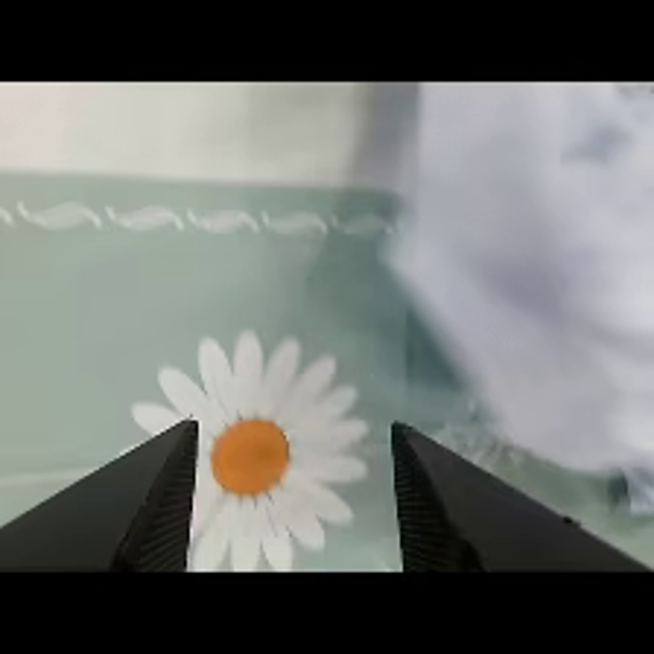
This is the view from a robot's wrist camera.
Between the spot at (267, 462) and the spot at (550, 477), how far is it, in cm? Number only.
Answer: 16.9
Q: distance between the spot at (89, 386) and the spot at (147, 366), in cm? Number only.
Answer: 2.6
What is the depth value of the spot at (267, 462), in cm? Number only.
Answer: 33.3
